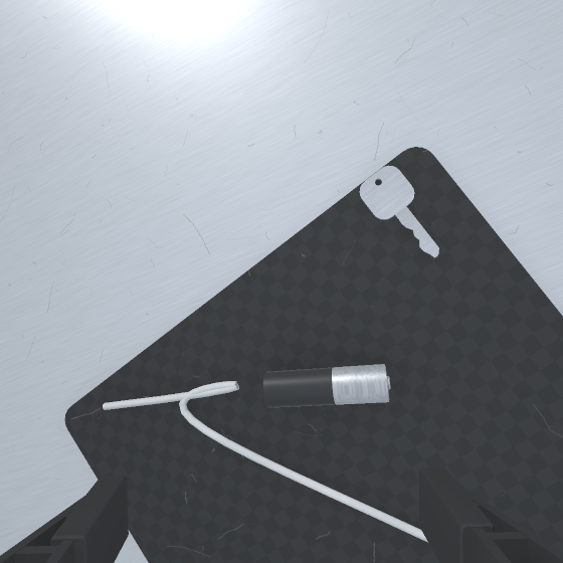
Give the horizontal offset in the image from the fingertips to the battery at [327, 386]. (Unit: cm) Format: JSON Positive means right.

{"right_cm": 3.0}

What lateral and vertical jog brings the TCP onto the line toward the key at [395, 203]? (Unit: cm) Format: JSON Positive means right and down.

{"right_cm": 7.0, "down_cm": -10.5}

If I want the fingers aimed exactly at pixel [448, 131], how do I shift them without going forward? (Unit: cm) Format: JSON Use signs: + is right and down.

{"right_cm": 10.1, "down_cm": -14.6}

You're looking through the wrist camera. How would you move to aim straight at pixel [176, 164]? (Unit: cm) Format: JSON Count right and down as positive.

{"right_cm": -6.3, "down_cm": -13.6}

